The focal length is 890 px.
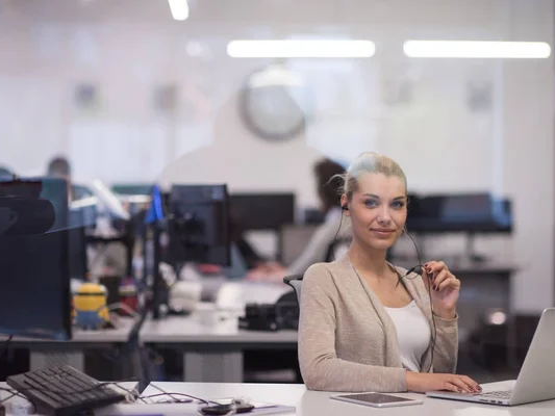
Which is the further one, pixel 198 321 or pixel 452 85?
pixel 452 85

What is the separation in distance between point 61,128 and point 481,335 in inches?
149

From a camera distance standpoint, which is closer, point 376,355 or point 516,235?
point 376,355

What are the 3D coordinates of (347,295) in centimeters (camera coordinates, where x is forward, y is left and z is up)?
(239, -19, -24)

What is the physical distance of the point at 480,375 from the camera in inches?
221

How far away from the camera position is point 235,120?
7.40 metres

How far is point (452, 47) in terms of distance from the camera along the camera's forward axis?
7231 mm

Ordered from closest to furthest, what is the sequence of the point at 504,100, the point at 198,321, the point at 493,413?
the point at 493,413 < the point at 198,321 < the point at 504,100

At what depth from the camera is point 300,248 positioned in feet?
19.3

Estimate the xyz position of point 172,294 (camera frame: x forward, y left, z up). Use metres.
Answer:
(4.43, 0.52, -0.43)

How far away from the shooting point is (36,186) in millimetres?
2678

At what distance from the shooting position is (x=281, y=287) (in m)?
5.16

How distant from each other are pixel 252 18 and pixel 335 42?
700 millimetres

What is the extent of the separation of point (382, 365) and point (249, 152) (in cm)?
510

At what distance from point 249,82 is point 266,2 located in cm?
66

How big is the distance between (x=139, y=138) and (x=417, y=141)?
2.26 m

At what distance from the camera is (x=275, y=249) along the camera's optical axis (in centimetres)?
719

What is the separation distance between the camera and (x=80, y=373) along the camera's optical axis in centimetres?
223

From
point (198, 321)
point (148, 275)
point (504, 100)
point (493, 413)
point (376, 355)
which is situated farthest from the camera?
point (504, 100)

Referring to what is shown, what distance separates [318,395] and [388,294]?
418mm

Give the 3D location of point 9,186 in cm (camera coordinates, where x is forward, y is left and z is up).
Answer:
(264, 79, 6)

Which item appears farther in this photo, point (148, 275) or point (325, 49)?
point (325, 49)

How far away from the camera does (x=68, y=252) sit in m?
2.24
